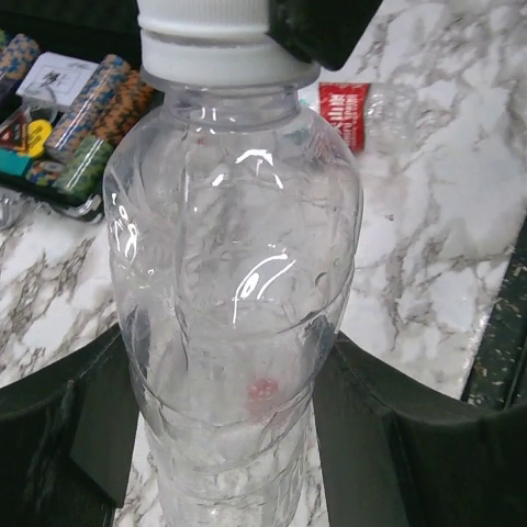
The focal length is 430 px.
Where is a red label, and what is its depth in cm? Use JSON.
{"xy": [340, 98], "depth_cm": 39.7}
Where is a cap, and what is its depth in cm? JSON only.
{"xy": [199, 43], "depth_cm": 6.1}
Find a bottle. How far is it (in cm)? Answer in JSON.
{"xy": [234, 189], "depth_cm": 7.1}
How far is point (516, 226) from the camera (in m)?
0.386
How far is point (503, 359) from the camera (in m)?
0.350
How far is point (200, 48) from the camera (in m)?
0.061
